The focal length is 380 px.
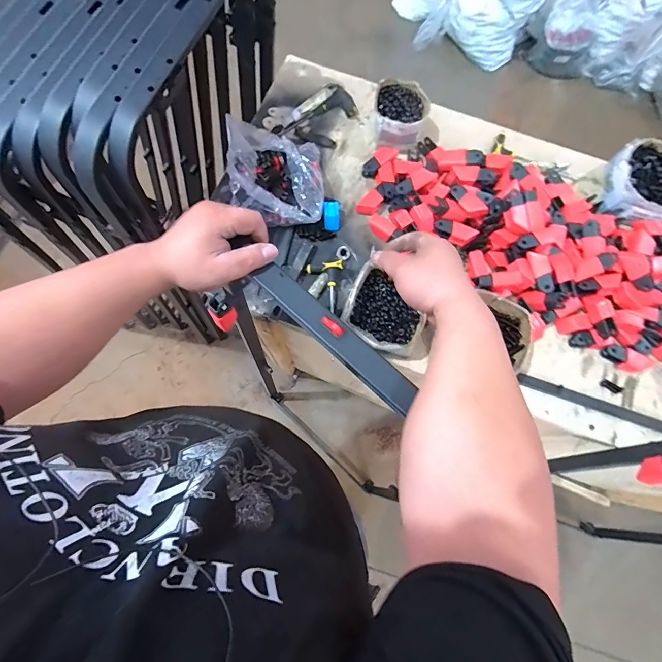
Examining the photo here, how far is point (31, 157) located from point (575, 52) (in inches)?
104.25

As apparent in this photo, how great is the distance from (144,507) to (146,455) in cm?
6.5

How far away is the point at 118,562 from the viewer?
20.2 centimetres

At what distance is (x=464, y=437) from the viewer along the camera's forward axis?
0.286 meters

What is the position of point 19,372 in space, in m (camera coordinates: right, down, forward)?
(-0.302, 0.041, 0.368)

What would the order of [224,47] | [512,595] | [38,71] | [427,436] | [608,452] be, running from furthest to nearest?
[224,47] → [608,452] → [38,71] → [427,436] → [512,595]

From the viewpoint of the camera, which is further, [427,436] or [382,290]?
[382,290]

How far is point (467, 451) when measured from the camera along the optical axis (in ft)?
0.916

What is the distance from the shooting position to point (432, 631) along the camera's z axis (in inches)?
7.49

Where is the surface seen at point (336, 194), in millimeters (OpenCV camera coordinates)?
(13, -297, 824)

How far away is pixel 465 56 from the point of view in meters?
2.113

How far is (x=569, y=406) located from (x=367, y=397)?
76.0 cm

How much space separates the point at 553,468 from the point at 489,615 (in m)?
0.778

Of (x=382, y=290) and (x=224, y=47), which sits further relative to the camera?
(x=224, y=47)

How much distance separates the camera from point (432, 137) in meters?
0.863

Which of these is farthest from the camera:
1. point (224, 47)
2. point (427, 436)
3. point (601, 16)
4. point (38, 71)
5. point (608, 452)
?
point (601, 16)

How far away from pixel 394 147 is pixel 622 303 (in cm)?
56.4

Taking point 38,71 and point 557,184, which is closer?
point 38,71

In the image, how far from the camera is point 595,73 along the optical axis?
2.134 meters

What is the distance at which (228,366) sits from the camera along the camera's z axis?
1474 mm

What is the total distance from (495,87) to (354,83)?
156.0 cm

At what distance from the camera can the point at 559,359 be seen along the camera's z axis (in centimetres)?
74.9

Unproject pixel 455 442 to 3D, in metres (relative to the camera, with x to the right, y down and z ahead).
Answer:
(0.095, 0.086, 0.290)
